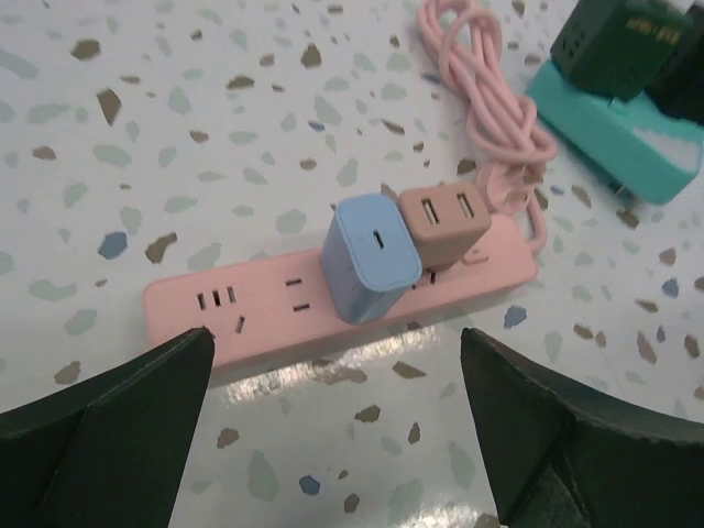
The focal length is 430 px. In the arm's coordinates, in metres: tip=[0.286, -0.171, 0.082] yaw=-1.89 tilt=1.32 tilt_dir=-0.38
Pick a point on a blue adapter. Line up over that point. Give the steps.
Blue adapter: pixel (369, 255)
Going straight down, the gripper lands at: (308, 381)
Error right in the image ~ 0.012 m
Error up in the image ~ 0.033 m
Image right, in the arm's axes = (cos(yaw), sin(yaw)) = (cos(-1.89), sin(-1.89)) = (-0.314, -0.949)
Image up, in the arm's axes = (-sin(yaw), cos(yaw)) = (0.949, -0.314)
Move = error right * image right + error up * image up = 0.012 * (-0.314, -0.949) + 0.033 * (0.949, -0.314) = (0.028, -0.022) m
New position = tip + move = (0.286, -0.171) + (0.028, -0.022) = (0.314, -0.193) m
Length of the move = sqrt(0.028**2 + (-0.022)**2) = 0.036 m
Lined up before moving (within 0.02 m)? 0.036 >= 0.02, so no
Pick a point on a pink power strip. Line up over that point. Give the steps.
Pink power strip: pixel (264, 303)
Going straight down, the gripper lands at: (308, 381)
Error right in the image ~ -0.025 m
Error up in the image ~ 0.028 m
Image right, in the arm's axes = (cos(yaw), sin(yaw)) = (cos(-1.89), sin(-1.89)) = (-0.314, -0.949)
Image up, in the arm's axes = (-sin(yaw), cos(yaw)) = (0.949, -0.314)
Move = error right * image right + error up * image up = -0.025 * (-0.314, -0.949) + 0.028 * (0.949, -0.314) = (0.034, 0.015) m
New position = tip + move = (0.286, -0.171) + (0.034, 0.015) = (0.320, -0.156) m
Length of the move = sqrt(0.034**2 + 0.015**2) = 0.037 m
Lined up before moving (within 0.02 m)? 0.037 >= 0.02, so no
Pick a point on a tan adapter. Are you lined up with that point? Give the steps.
Tan adapter: pixel (443, 223)
Going straight down, the gripper lands at: (308, 381)
Error right in the image ~ 0.044 m
Error up in the image ~ 0.051 m
Image right, in the arm's axes = (cos(yaw), sin(yaw)) = (cos(-1.89), sin(-1.89)) = (-0.314, -0.949)
Image up, in the arm's axes = (-sin(yaw), cos(yaw)) = (0.949, -0.314)
Move = error right * image right + error up * image up = 0.044 * (-0.314, -0.949) + 0.051 * (0.949, -0.314) = (0.035, -0.058) m
New position = tip + move = (0.286, -0.171) + (0.035, -0.058) = (0.321, -0.229) m
Length of the move = sqrt(0.035**2 + (-0.058)**2) = 0.068 m
Lined up (within 0.02 m)? 0.068 >= 0.02, so no
